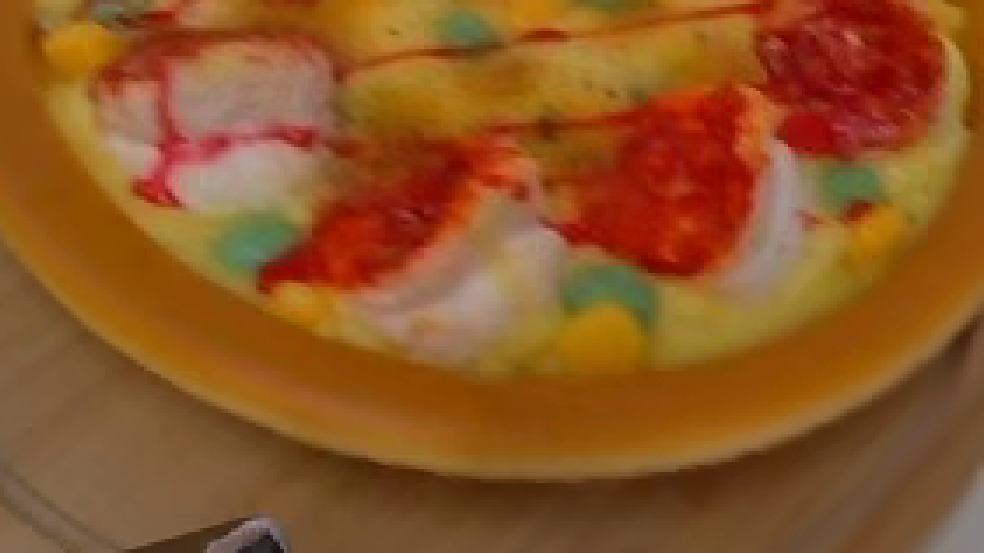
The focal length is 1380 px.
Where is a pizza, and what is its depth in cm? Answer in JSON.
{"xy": [502, 33], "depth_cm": 19.9}
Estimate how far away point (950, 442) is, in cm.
20.4
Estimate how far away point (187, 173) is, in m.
0.171
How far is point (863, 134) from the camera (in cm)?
19.8
